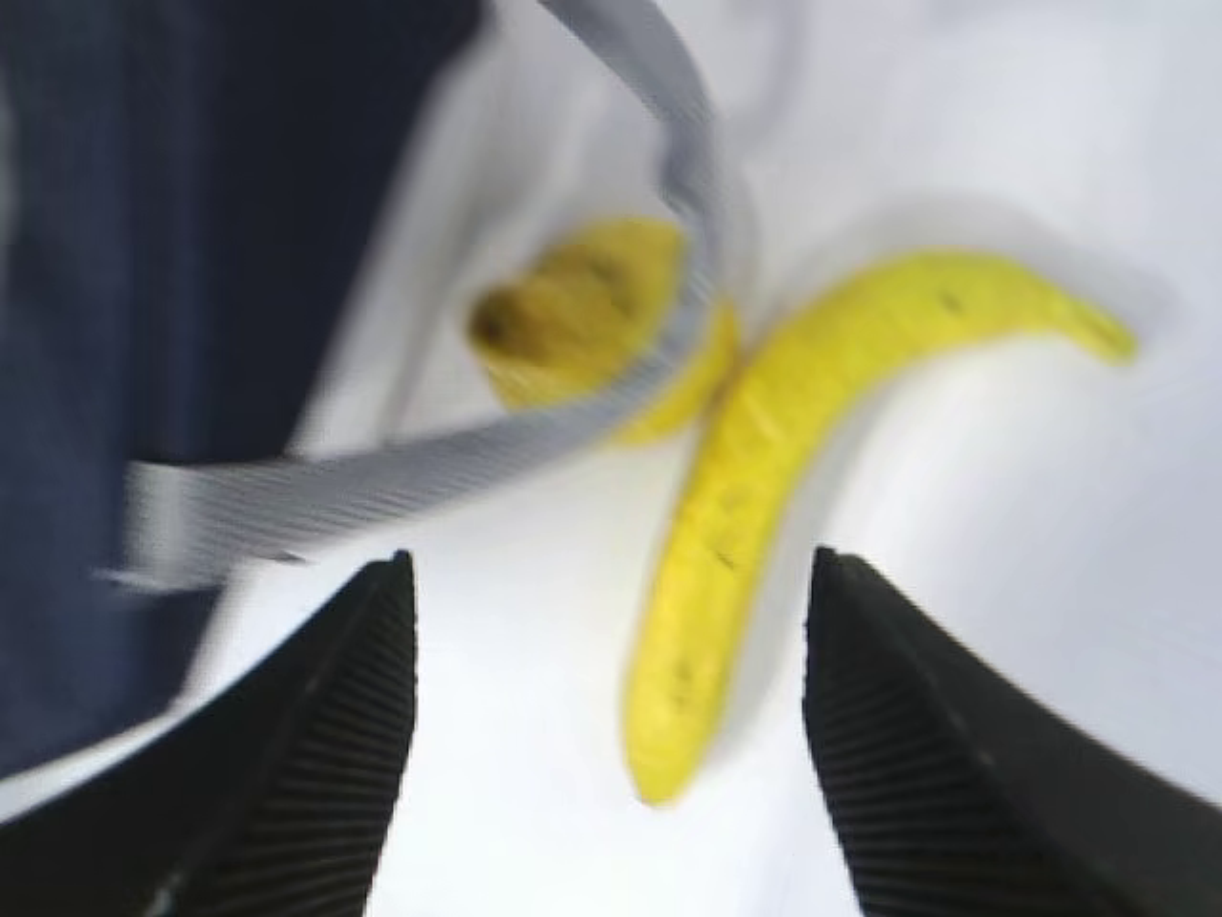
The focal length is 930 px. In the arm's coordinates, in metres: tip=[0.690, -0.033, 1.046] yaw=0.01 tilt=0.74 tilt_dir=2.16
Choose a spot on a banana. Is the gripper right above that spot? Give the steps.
Banana: pixel (927, 304)
Spot straight below the gripper: (890, 595)
Gap right in the picture ≈ 0.021 m
Gap up in the picture ≈ 0.096 m
Picture right, in the arm's axes = (cos(yaw), sin(yaw)) = (cos(0.01), sin(0.01)) = (1.000, 0.010)
Picture up, in the arm's axes = (-sin(yaw), cos(yaw)) = (-0.010, 1.000)
Move = gap right × picture right + gap up × picture up = 0.021 × (1.000, 0.010) + 0.096 × (-0.010, 1.000) = (0.020, 0.096) m
Target = tip + move = (0.690, -0.033) + (0.020, 0.096) = (0.710, 0.063) m
Distance to move = √(0.020² + 0.096²) = 0.098 m
Lined up (within 0.02 m)? 0.098 ≥ 0.02, so no
